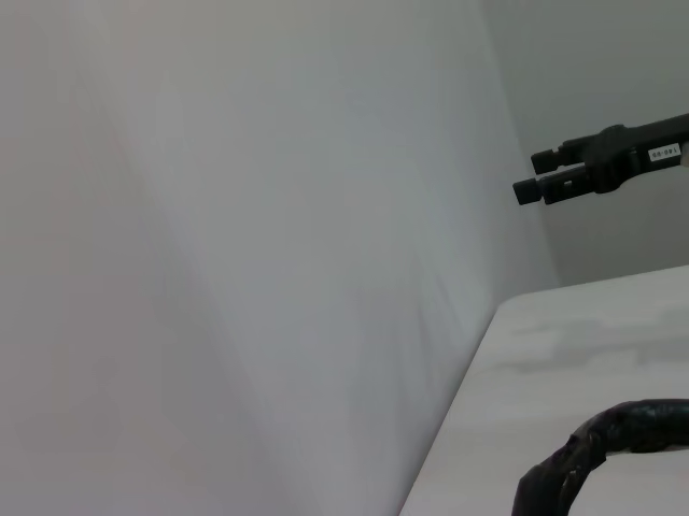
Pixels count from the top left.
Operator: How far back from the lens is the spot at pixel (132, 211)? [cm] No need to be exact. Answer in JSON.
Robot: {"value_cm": 34}
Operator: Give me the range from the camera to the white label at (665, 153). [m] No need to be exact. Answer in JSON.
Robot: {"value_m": 0.49}
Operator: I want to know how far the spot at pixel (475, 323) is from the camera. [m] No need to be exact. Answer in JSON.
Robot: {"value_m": 0.74}
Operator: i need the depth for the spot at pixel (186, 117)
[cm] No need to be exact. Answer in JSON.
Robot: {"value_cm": 38}
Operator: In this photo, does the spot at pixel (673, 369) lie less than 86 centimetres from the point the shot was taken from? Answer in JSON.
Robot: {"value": true}
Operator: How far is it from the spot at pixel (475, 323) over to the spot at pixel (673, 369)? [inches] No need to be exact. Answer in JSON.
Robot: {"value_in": 9}
